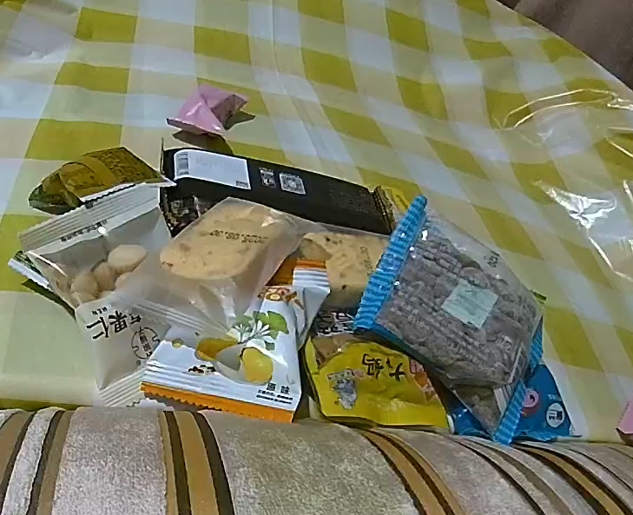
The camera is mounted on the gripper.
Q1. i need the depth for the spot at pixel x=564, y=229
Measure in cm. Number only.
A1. 51.8

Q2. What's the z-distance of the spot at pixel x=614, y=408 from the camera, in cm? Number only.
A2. 32.7

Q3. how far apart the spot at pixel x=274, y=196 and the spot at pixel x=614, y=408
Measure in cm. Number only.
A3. 26.7

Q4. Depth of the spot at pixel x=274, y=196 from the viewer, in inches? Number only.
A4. 10.9

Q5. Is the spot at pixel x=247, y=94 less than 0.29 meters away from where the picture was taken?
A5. No.

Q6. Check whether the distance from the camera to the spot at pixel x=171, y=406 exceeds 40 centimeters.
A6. No.

